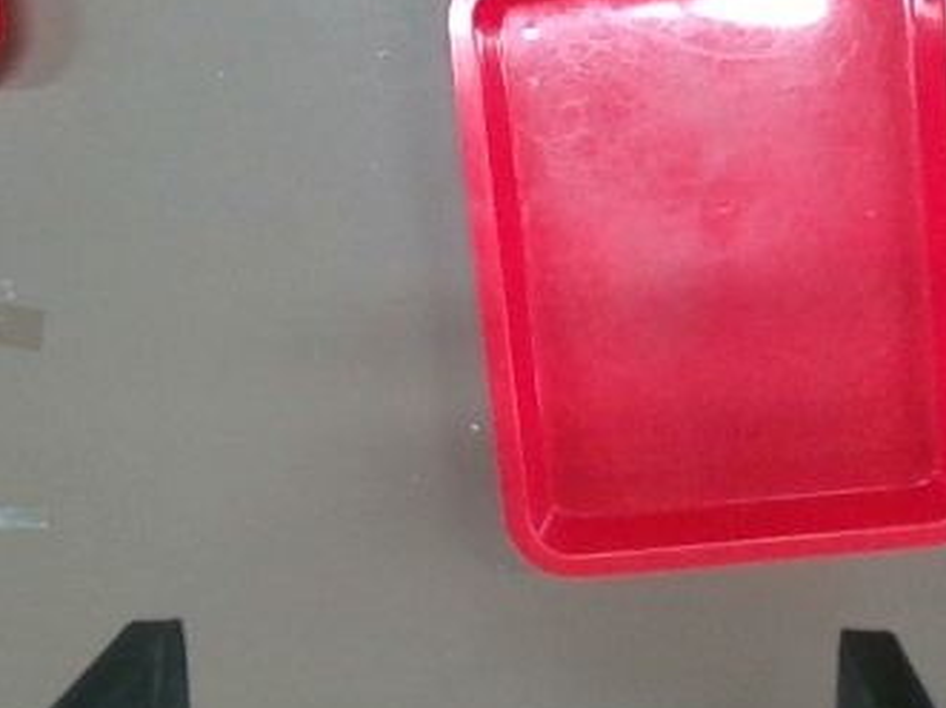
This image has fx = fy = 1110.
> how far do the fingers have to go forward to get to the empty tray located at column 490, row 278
Close to 41.4 cm.
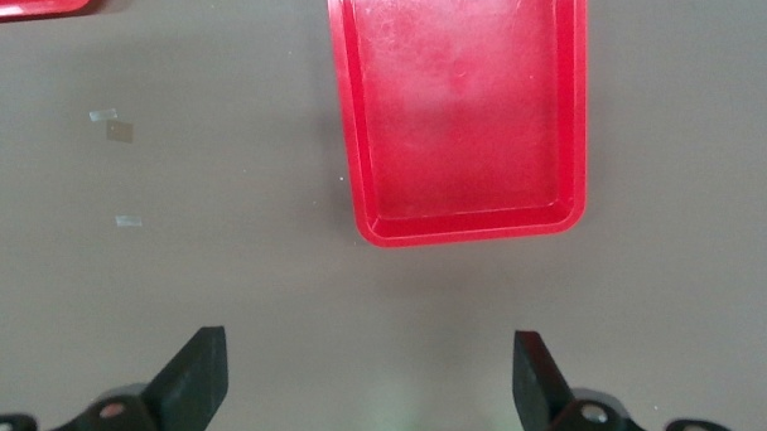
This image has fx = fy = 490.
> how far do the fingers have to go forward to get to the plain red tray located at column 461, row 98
Close to 39.8 cm.
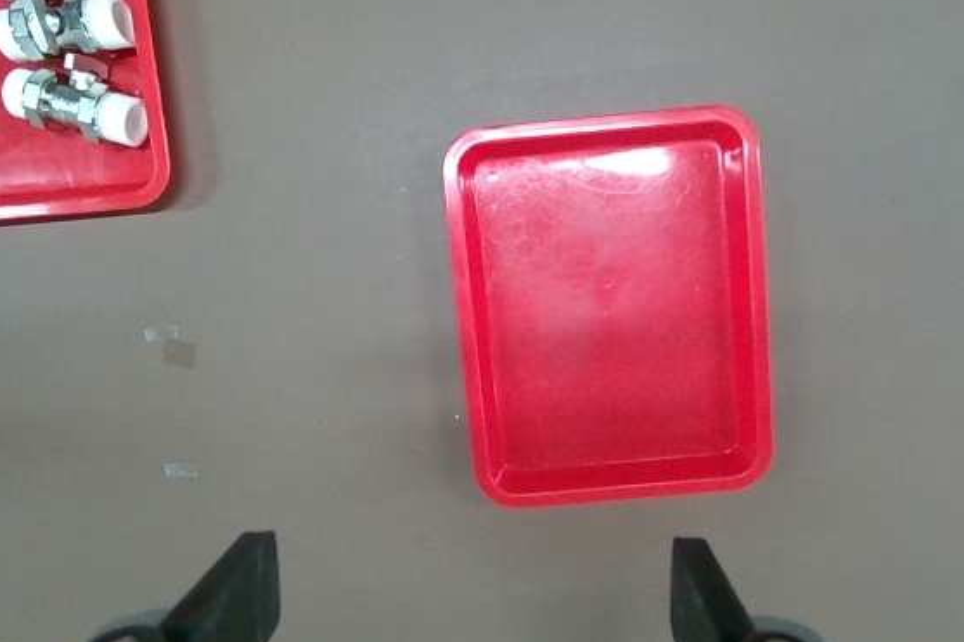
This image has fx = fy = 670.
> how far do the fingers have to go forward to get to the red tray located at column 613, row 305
Close to 43.8 cm.
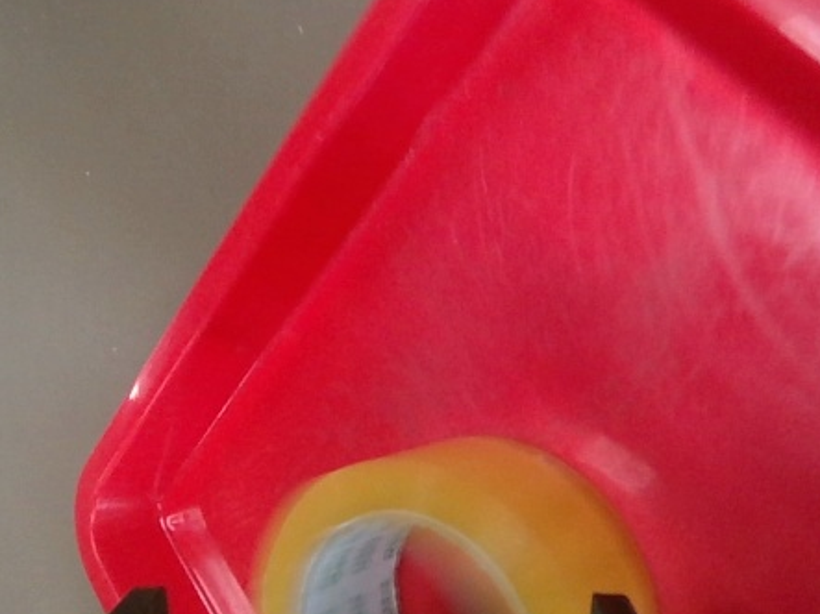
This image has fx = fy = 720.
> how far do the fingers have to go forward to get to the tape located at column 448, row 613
Close to 7.6 cm.
